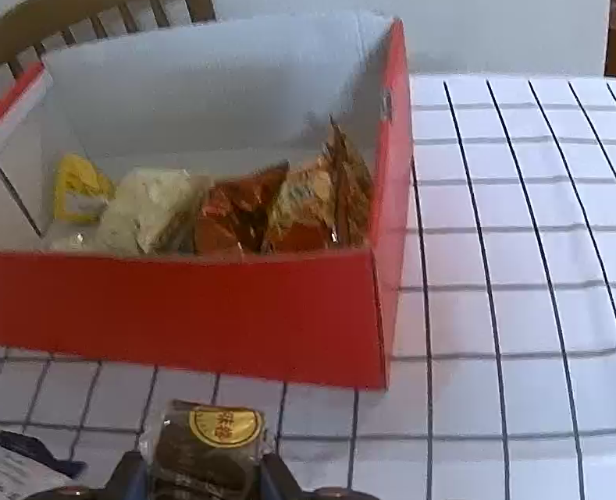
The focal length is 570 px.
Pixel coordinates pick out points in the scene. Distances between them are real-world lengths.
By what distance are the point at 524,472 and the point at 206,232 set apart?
0.203m

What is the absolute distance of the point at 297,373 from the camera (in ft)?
0.946

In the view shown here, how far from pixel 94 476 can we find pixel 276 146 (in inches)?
10.78

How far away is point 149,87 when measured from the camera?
0.419 meters

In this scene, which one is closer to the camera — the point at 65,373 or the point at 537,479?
the point at 537,479

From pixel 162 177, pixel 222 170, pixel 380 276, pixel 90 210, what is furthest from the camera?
pixel 222 170

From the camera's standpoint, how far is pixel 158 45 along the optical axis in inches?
15.47

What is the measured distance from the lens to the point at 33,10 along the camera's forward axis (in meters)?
0.822

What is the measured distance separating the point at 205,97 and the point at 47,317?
0.207 m

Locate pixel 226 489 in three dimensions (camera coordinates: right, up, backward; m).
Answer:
(-0.018, -0.056, -0.127)

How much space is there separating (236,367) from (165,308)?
5.9 centimetres

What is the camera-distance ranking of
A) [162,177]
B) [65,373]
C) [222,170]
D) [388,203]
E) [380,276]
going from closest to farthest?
1. [380,276]
2. [388,203]
3. [65,373]
4. [162,177]
5. [222,170]

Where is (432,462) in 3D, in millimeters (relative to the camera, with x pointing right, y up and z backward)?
(62, -98, -259)

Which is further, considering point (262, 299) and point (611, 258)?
point (611, 258)

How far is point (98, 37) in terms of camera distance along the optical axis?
92.7 centimetres

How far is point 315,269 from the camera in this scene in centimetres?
21.7

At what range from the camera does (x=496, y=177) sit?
0.391 m

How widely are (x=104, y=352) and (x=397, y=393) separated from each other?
16.6 cm

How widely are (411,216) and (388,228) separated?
0.124 metres

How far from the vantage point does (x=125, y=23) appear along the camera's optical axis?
3.072 feet

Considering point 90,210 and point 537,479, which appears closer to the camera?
point 537,479

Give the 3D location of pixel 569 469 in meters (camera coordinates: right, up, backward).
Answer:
(0.130, -0.098, -0.246)

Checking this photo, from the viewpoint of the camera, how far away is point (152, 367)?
320 mm
